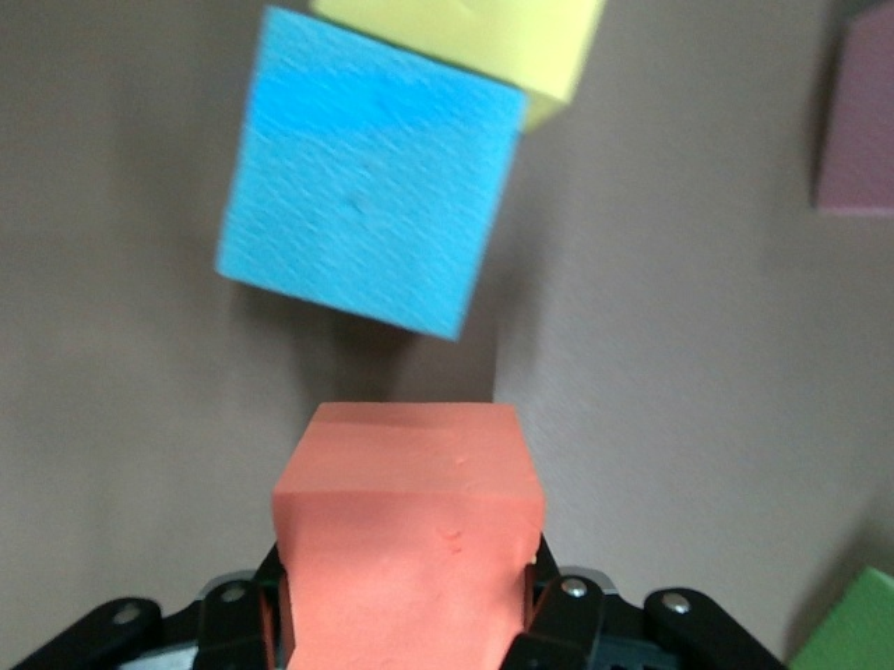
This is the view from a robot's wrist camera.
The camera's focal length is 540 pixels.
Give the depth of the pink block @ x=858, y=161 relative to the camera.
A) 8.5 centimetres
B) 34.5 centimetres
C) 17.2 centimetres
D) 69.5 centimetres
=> C
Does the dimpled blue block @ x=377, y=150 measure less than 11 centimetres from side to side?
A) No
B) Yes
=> B
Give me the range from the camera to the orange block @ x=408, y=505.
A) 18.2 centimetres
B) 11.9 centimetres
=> B
